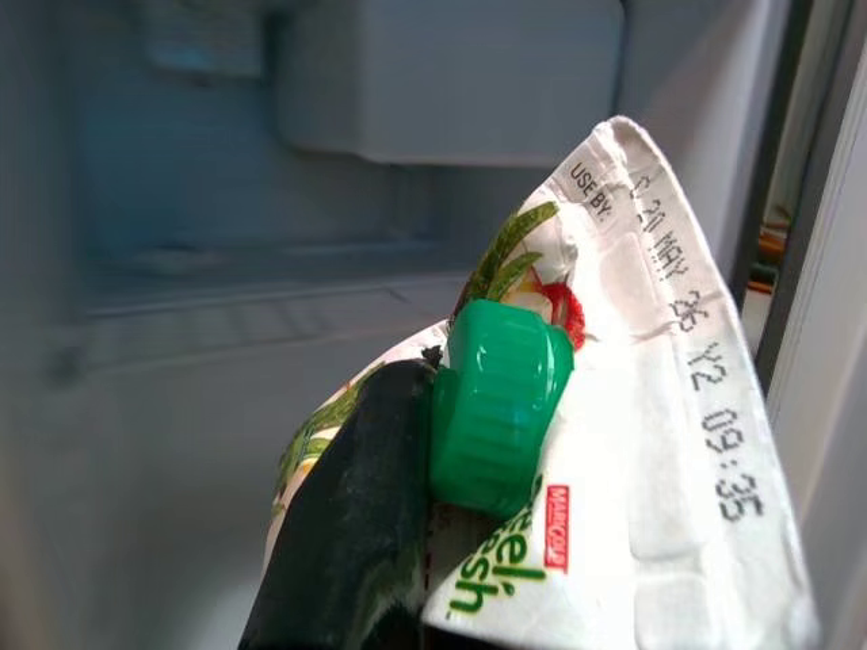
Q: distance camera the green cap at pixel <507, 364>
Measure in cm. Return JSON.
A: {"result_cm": 7.0}
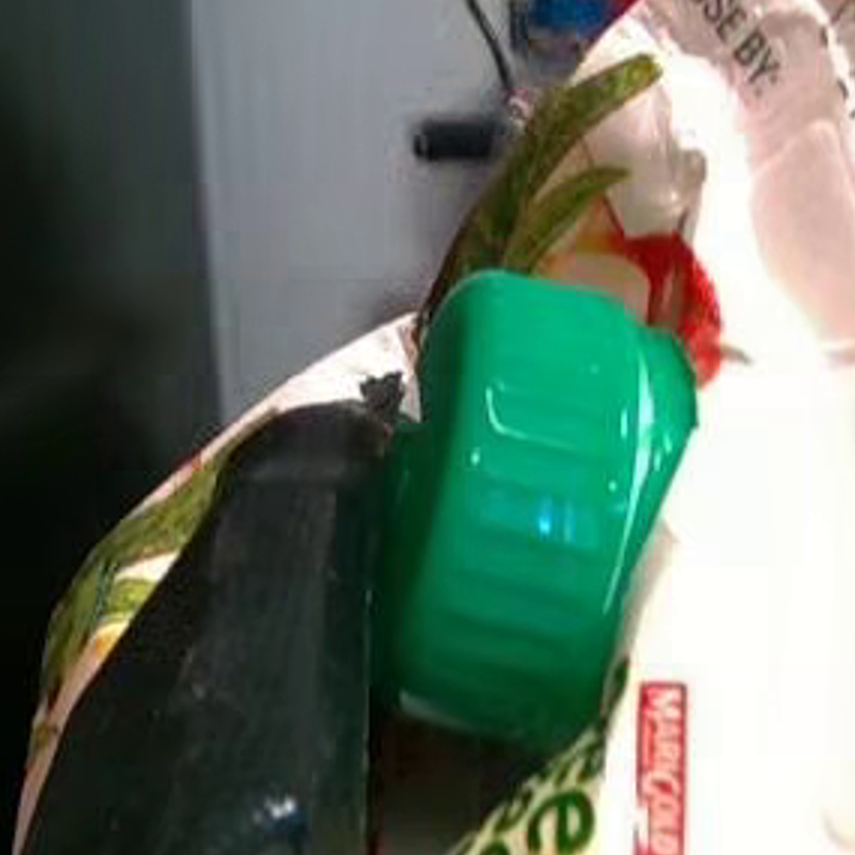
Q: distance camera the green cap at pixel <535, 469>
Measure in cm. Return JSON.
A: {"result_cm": 7.2}
